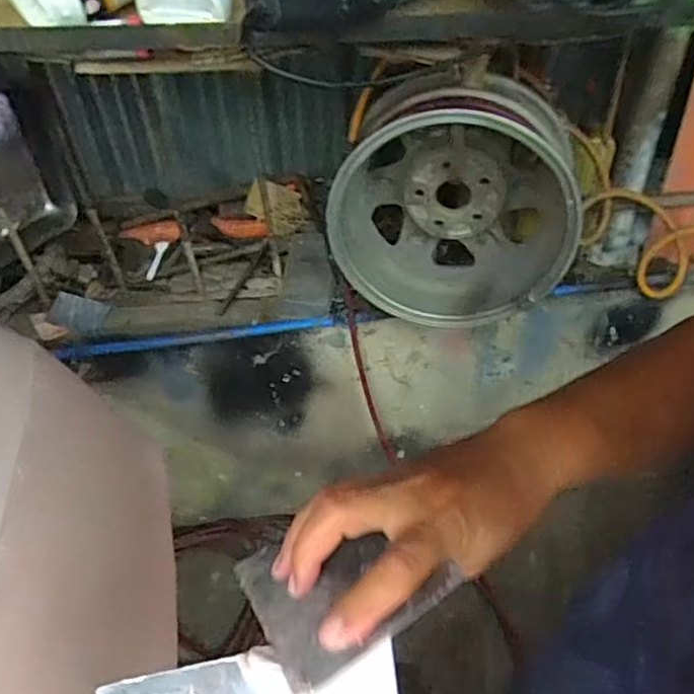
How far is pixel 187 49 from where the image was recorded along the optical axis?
2.420 feet

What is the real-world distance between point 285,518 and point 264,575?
1.449 meters

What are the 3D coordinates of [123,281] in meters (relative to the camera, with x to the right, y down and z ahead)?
(-0.445, -0.131, 1.257)

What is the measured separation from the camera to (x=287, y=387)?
139.1 centimetres

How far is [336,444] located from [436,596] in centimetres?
122.7

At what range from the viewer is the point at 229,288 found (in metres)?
1.281

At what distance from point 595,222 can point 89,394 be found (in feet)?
3.195

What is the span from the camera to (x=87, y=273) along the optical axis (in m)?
1.299

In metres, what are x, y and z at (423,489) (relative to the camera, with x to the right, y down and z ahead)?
(0.042, 0.077, 0.337)

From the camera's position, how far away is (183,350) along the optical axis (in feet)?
4.213

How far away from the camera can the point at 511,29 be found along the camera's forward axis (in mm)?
743

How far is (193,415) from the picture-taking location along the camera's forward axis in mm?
1422

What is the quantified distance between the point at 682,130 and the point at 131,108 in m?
1.064

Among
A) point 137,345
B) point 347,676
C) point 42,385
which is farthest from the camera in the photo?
point 137,345

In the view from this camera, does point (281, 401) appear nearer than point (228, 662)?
No

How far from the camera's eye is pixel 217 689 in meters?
0.298

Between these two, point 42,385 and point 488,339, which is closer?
point 42,385

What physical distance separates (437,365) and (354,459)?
0.353 metres

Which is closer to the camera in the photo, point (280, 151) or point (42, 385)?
point (42, 385)

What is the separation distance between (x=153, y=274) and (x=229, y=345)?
209 mm

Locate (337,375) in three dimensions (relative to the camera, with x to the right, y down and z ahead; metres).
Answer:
(-0.020, 0.062, 1.365)

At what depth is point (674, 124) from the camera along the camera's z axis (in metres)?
1.156

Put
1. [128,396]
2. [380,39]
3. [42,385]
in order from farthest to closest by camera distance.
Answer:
[128,396], [380,39], [42,385]
